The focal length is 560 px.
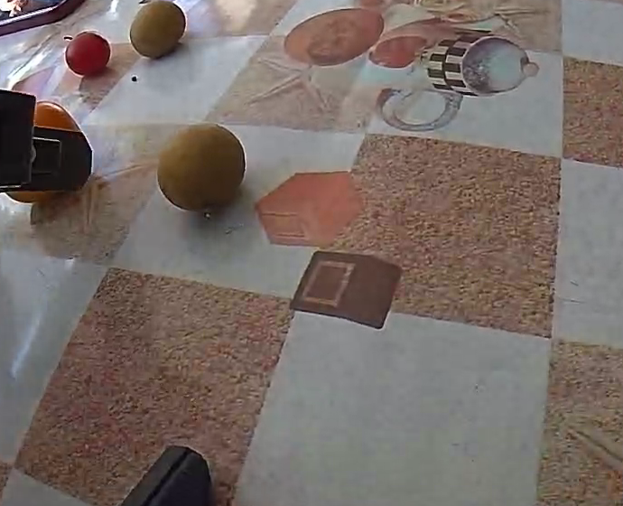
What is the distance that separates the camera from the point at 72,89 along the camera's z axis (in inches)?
9.70

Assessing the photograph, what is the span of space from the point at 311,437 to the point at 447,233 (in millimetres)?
66

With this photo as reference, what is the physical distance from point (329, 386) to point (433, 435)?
27mm

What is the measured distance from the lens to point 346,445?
116 mm

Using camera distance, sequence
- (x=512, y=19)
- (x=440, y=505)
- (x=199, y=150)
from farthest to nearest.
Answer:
(x=512, y=19) → (x=199, y=150) → (x=440, y=505)

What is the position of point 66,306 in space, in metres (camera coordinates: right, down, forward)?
(-0.075, 0.015, 0.157)

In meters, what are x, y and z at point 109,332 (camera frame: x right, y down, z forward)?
(-0.057, 0.021, 0.148)

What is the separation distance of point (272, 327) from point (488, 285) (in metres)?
0.055

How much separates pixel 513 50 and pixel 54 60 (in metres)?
0.237

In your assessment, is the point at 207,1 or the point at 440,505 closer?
the point at 440,505

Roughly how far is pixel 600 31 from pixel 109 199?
21.1 cm

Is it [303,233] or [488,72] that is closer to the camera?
[303,233]

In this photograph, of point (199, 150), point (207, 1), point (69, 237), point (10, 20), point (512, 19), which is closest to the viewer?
point (199, 150)

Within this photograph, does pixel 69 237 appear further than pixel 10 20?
No

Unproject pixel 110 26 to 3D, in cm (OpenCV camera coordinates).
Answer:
(-12.0, -12.7, 28.6)

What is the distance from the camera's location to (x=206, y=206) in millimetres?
162

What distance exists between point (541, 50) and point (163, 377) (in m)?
0.184

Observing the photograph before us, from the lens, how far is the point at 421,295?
5.38 inches

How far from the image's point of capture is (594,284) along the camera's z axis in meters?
0.129

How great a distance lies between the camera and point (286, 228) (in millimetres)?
160

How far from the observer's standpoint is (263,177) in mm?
176

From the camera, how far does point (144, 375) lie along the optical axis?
13.7cm

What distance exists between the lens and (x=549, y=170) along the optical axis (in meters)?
0.157
